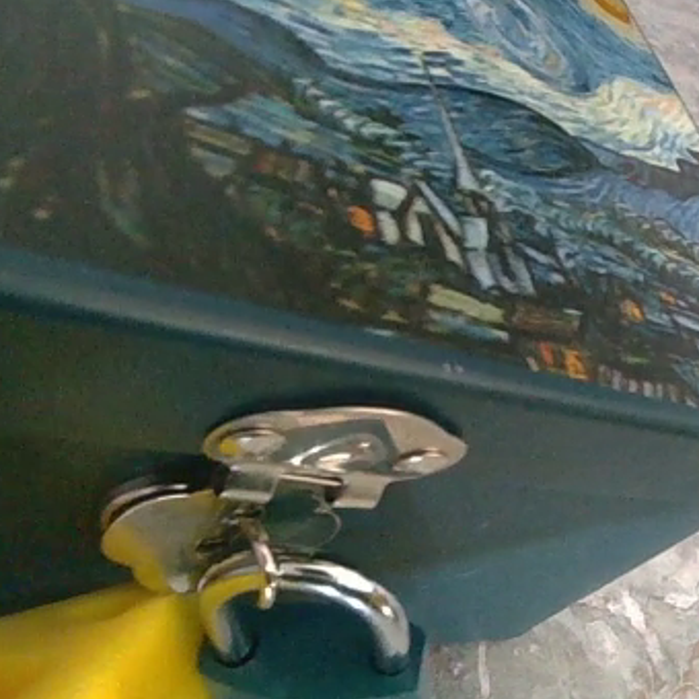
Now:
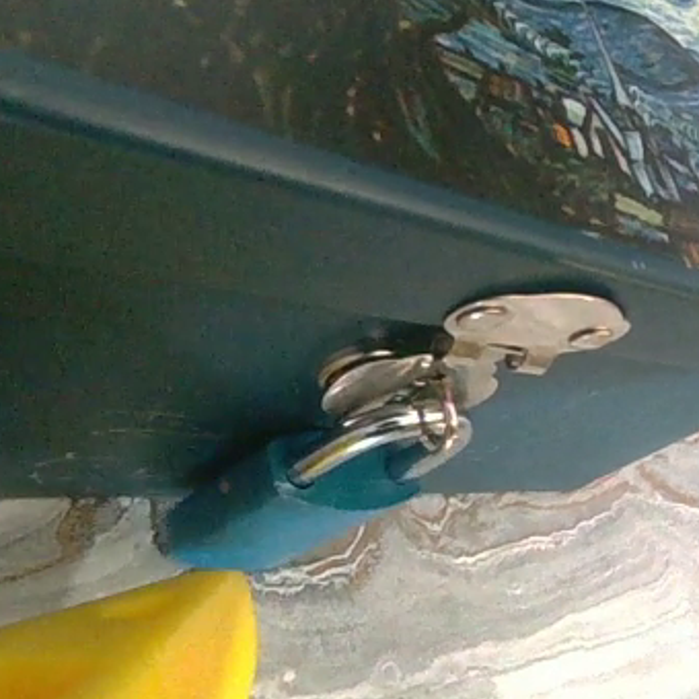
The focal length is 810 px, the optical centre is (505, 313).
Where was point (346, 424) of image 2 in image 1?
moved
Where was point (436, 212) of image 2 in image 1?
moved
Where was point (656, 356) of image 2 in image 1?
moved
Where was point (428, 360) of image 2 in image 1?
moved
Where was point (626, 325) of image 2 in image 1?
moved
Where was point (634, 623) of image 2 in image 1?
out of view
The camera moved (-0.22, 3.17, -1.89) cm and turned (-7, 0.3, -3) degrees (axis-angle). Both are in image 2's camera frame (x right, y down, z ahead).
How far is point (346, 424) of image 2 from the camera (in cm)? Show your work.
In image 1: it moved, so can't triangulate
Depth by eye ≈ 8.8 cm
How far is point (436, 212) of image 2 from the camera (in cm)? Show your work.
In image 1: it moved, so can't triangulate
Depth by eye ≈ 6.2 cm
